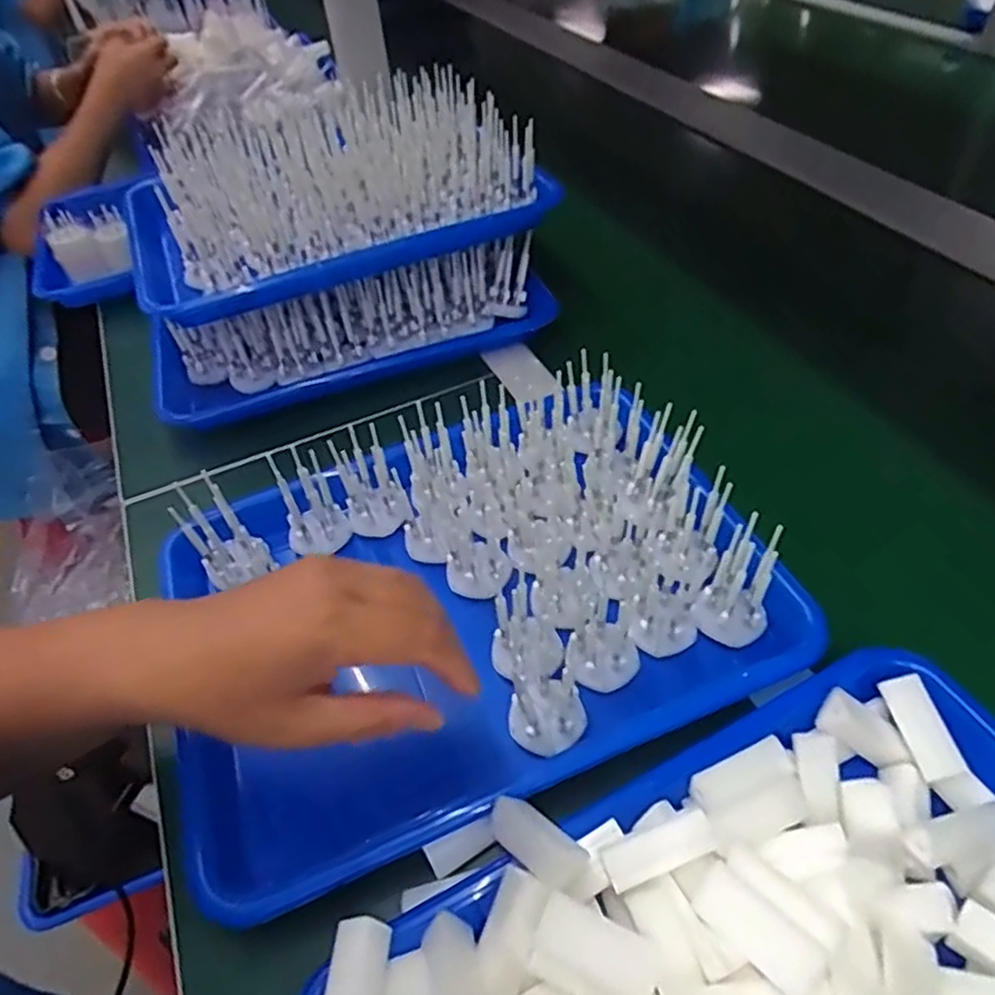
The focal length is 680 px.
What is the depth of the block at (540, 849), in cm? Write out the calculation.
Opposite edges: (494, 807), (578, 879)
Physical size ≈ 4.8 cm
Size in pixels = √((578 - 494)² + (879 - 807)²) = 111 px
Depth = focal length × physical size / size in pixels = 680 × 4.8 / 111 = 29.4 cm
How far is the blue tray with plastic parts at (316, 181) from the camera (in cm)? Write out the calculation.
Opposite edges: (131, 238), (534, 136)
Physical size ≈ 34.2 cm
Size in pixels = √((534 - 131)² + (238 - 136)²) = 416 px
Depth = focal length × physical size / size in pixels = 680 × 34.2 / 416 = 55.9 cm
